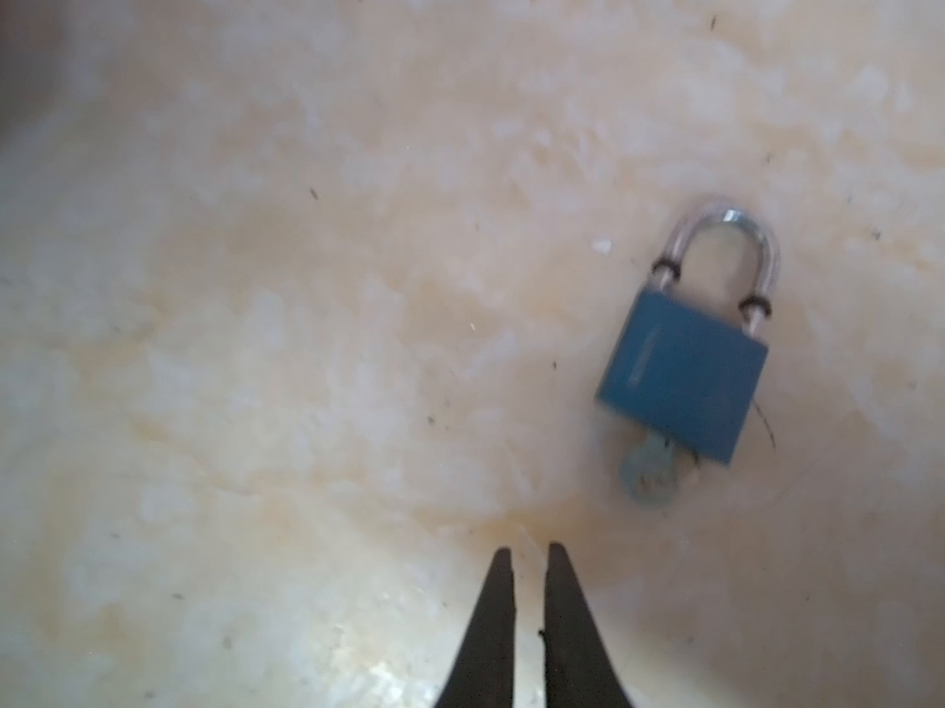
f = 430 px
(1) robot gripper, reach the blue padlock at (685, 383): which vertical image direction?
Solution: up
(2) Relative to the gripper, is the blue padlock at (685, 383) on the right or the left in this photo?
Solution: right
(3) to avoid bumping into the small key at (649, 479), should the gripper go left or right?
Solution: left
